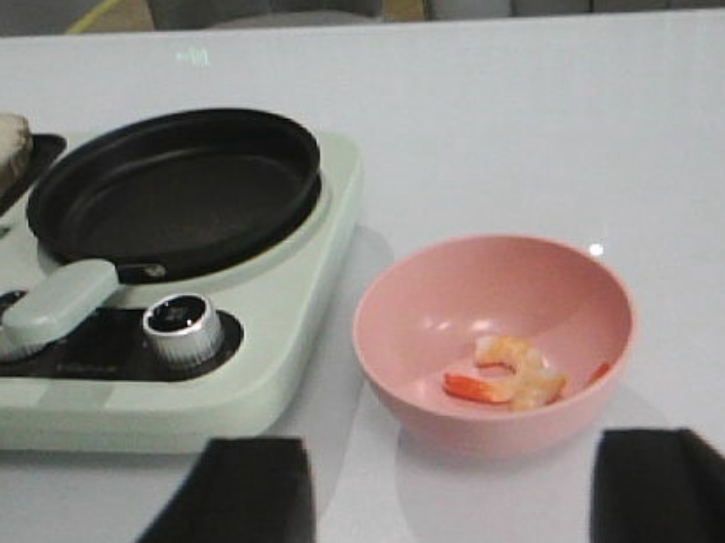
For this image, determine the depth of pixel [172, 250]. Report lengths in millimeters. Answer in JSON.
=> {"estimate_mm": 482}
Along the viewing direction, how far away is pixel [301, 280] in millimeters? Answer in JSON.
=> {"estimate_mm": 445}
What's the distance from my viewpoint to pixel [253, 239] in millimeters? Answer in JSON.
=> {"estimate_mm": 461}
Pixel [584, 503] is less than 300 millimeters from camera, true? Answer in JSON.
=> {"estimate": false}
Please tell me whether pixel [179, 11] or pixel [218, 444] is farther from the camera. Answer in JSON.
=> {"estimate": "pixel [179, 11]"}
